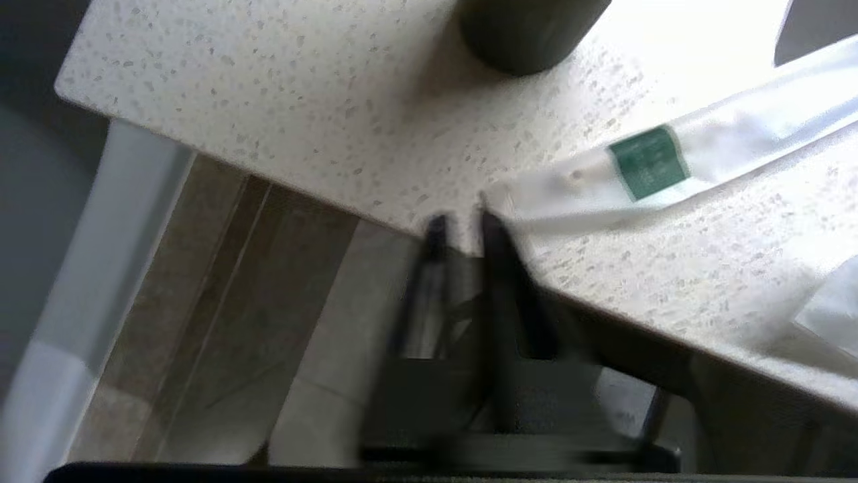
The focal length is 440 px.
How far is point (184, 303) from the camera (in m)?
0.47
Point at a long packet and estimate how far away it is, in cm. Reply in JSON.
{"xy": [669, 168], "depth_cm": 18.8}
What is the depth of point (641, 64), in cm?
20.6
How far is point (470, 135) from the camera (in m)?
0.20
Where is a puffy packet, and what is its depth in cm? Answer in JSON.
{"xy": [831, 315], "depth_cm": 17.5}
